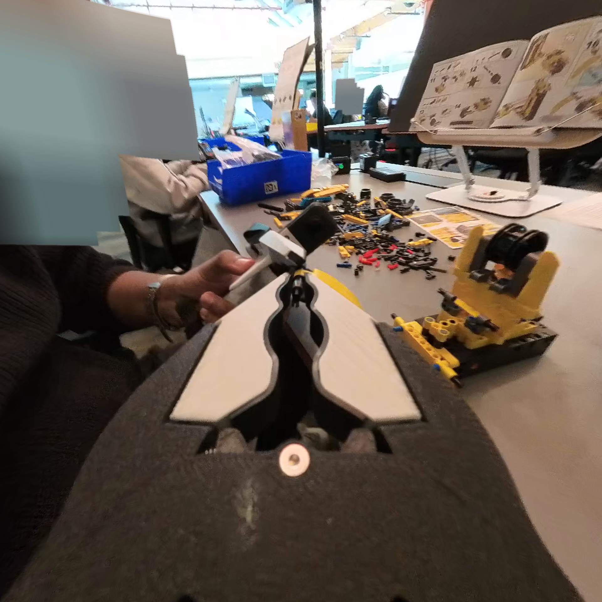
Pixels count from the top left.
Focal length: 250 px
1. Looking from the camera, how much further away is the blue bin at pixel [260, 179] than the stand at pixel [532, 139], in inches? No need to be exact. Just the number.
12
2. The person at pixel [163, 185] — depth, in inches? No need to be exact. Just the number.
40
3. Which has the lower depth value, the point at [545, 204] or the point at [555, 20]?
point at [555, 20]
